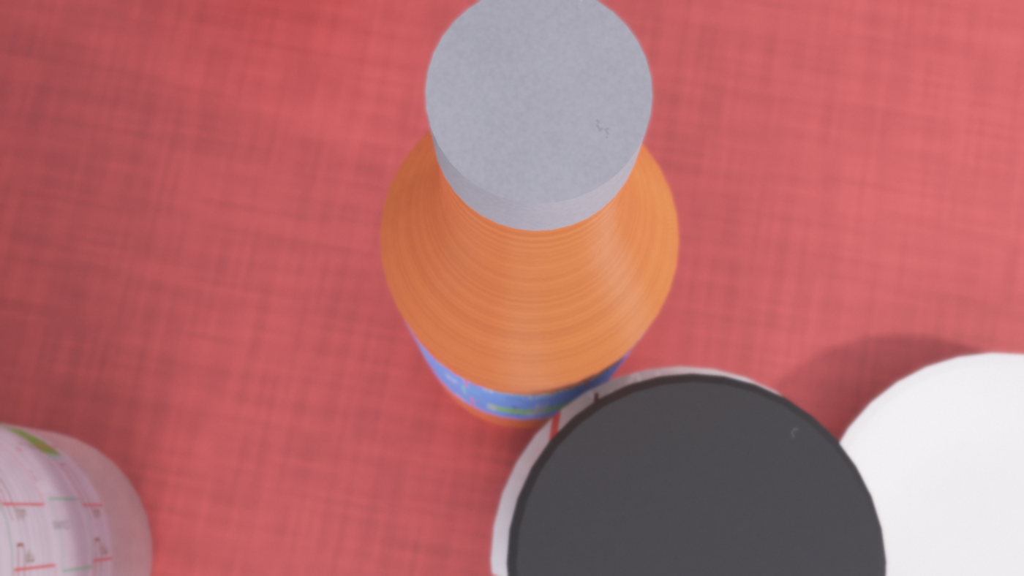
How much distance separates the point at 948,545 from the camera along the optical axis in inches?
15.31

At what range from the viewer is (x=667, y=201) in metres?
0.26

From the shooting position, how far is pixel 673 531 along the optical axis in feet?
0.86

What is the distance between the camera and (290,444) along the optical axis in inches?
15.66

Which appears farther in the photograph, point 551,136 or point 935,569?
point 935,569

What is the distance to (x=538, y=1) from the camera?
0.18 meters

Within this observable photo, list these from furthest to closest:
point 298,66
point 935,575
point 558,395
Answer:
point 298,66 → point 935,575 → point 558,395

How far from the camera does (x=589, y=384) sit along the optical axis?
0.30 metres

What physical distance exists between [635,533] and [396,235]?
7.5 cm

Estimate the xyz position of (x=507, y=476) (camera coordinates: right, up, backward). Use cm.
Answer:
(-0.1, -5.6, -39.6)

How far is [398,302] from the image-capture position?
0.865 ft

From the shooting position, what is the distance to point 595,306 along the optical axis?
0.24 metres

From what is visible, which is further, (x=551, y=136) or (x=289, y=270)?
(x=289, y=270)

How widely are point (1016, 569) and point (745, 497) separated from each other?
0.17m

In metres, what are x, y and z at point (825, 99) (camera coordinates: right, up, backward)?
(0.098, 0.059, -0.416)

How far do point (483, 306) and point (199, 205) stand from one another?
7.75 inches

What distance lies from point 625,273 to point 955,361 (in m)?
0.17
